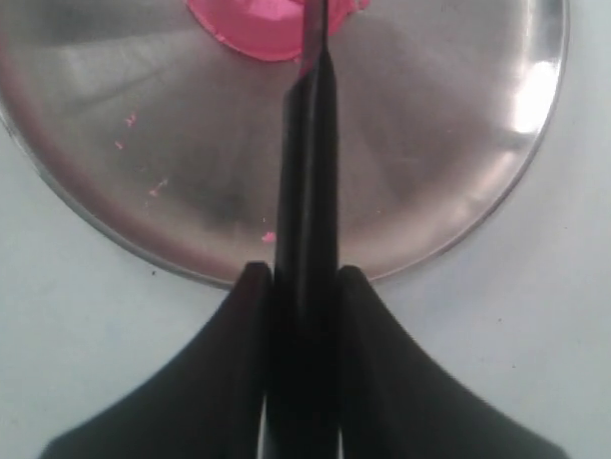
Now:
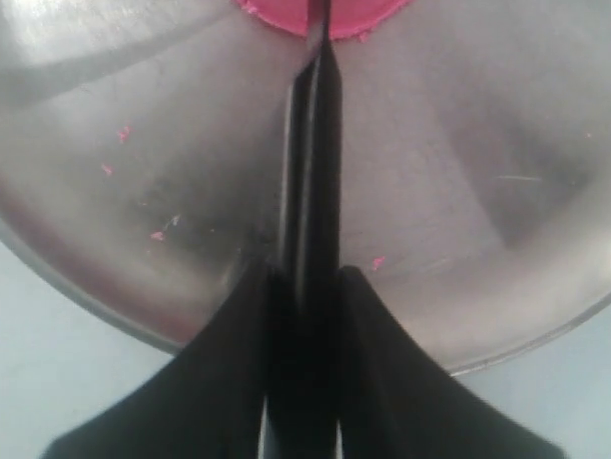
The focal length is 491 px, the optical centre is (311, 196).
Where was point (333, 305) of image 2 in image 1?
on the gripper
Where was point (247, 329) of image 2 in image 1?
on the gripper
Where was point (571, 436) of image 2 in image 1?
[442, 348]
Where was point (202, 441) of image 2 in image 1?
on the gripper
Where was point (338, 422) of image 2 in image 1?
on the gripper
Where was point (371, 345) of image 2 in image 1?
on the gripper
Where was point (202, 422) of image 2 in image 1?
on the gripper
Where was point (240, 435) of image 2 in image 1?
on the gripper
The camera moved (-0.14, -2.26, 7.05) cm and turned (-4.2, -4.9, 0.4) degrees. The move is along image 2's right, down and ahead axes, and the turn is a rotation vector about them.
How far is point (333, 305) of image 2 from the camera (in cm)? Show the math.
Same point in image 1: it moves with the camera, so can't triangulate
Depth ≈ 10.3 cm
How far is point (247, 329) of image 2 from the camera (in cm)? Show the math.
Same point in image 1: it moves with the camera, so can't triangulate
Depth ≈ 8.9 cm
